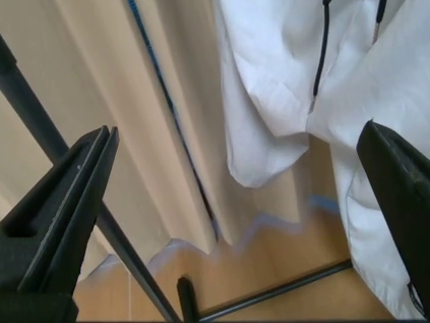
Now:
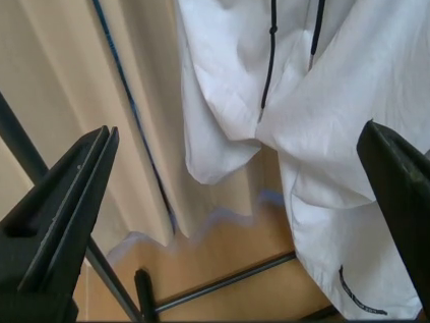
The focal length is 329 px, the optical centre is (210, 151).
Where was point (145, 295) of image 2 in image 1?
[189, 305]
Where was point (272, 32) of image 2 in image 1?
[326, 2]
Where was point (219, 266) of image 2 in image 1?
[265, 275]
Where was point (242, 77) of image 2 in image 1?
[288, 65]
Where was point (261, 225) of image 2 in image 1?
[310, 231]
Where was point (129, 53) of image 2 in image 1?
[165, 50]
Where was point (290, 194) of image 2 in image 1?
[345, 196]
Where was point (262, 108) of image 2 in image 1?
[315, 95]
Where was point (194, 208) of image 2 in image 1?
[237, 213]
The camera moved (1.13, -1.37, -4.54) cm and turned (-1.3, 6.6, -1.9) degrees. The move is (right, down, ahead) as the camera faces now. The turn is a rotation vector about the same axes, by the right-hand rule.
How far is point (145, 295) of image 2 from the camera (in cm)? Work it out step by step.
In image 1: (189, 305)
Lens distortion: small
Without the rotation = (189, 305) rotated by (1.3, -6.6, 1.9) degrees = (146, 297)
Disparity in y = 297 - 295 = 2 px, too small to triangulate
Depth by eye: about 87.2 cm
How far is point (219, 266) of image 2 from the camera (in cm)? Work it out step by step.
In image 1: (265, 275)
Lens distortion: small
Without the rotation = (265, 275) rotated by (1.3, -6.6, 1.9) degrees = (222, 266)
Disparity in x = 222 - 219 = 3 px, too small to triangulate
Depth by eye: about 94.7 cm
